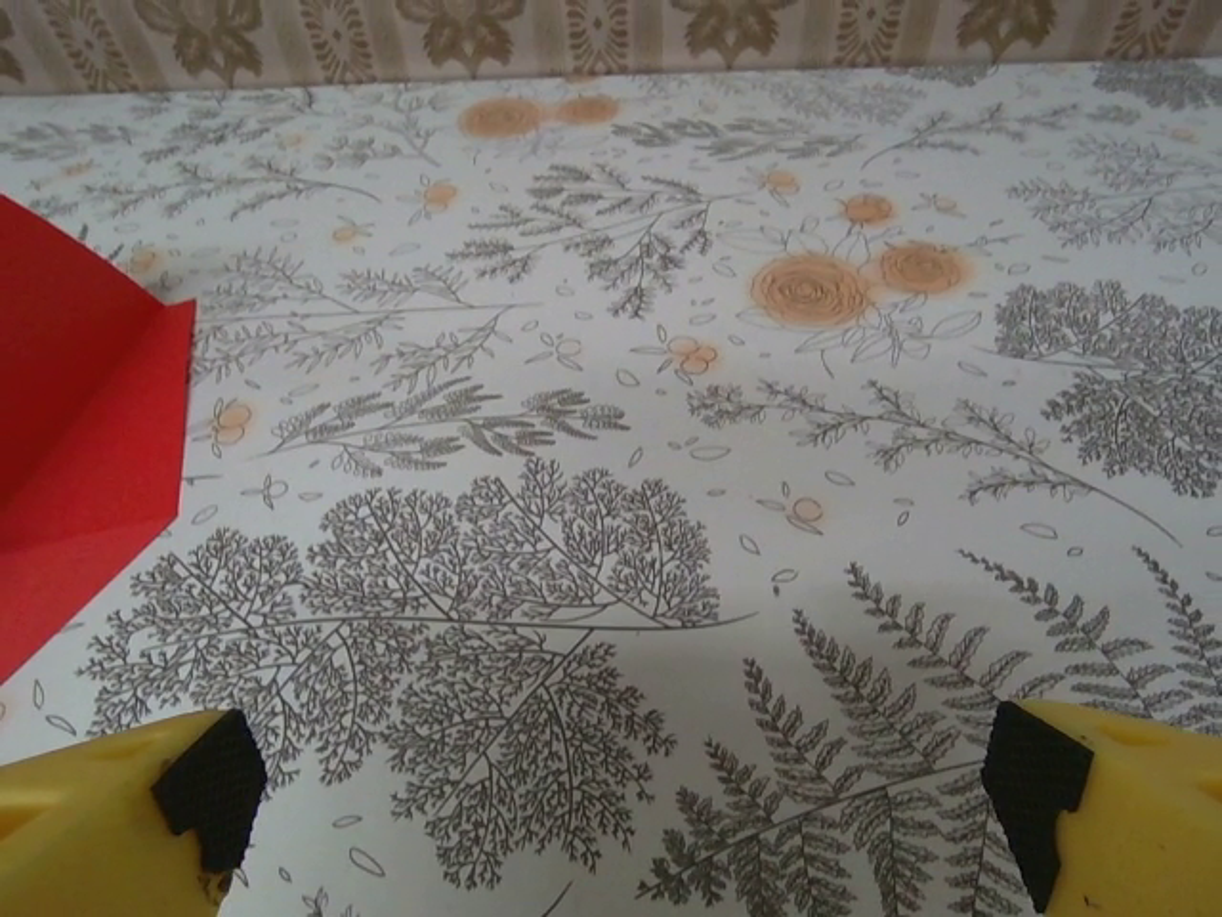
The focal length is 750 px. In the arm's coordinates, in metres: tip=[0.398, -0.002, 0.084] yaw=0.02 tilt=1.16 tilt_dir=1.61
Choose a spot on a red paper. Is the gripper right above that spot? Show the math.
Red paper: pixel (96, 358)
Where the gripper would land: (642, 874)
Gap right in the picture ≈ -0.170 m
Gap up in the picture ≈ 0.150 m
Picture right, in the arm's axes = (cos(yaw), sin(yaw)) = (cos(0.02), sin(0.02)) = (1.000, 0.020)
Picture up, in the arm's axes = (-sin(yaw), cos(yaw)) = (-0.020, 1.000)
Move = gap right × picture right + gap up × picture up = -0.170 × (1.000, 0.020) + 0.150 × (-0.020, 1.000) = (-0.173, 0.147) m
Target = tip + move = (0.398, -0.002) + (-0.173, 0.147) = (0.225, 0.145) m
Length of the move = √((-0.173)² + 0.147²) = 0.227 m
Lined up (within 0.02 m)? 0.227 ≥ 0.02, so no
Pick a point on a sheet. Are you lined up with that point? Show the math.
Sheet: pixel (676, 440)
Where the gripper would land: (642, 874)
Gap right in the picture ≈ 0.015 m
Gap up in the picture ≈ 0.112 m
Picture right, in the arm's axes = (cos(yaw), sin(yaw)) = (cos(0.02), sin(0.02)) = (1.000, 0.020)
Picture up, in the arm's axes = (-sin(yaw), cos(yaw)) = (-0.020, 1.000)
Move = gap right × picture right + gap up × picture up = 0.015 × (1.000, 0.020) + 0.112 × (-0.020, 1.000) = (0.013, 0.112) m
Target = tip + move = (0.398, -0.002) + (0.013, 0.112) = (0.411, 0.110) m
Length of the move = √(0.013² + 0.112²) = 0.113 m
Lined up (within 0.02 m)? 0.113 ≥ 0.02, so no
